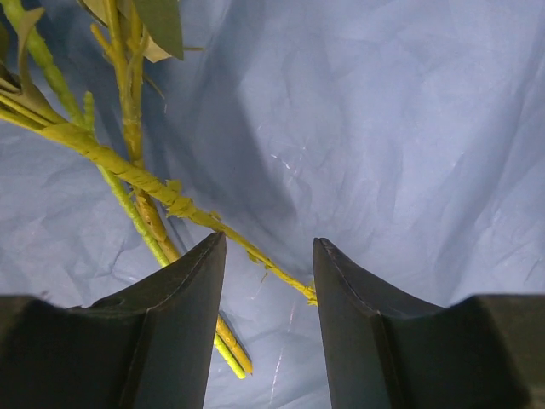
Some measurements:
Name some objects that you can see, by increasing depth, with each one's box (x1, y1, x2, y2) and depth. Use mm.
- yellow artificial flower stem: [0, 108, 43, 132]; 106 mm
- yellow artificial flower stem: [0, 94, 53, 127]; 107 mm
- yellow artificial flower stem: [38, 124, 317, 305]; 113 mm
- yellow artificial flower stem: [103, 0, 125, 66]; 118 mm
- yellow artificial flower stem: [129, 2, 149, 116]; 120 mm
- yellow artificial flower stem: [90, 23, 113, 60]; 121 mm
- yellow artificial flower stem: [135, 189, 180, 262]; 151 mm
- yellow artificial flower stem: [216, 315, 253, 374]; 198 mm

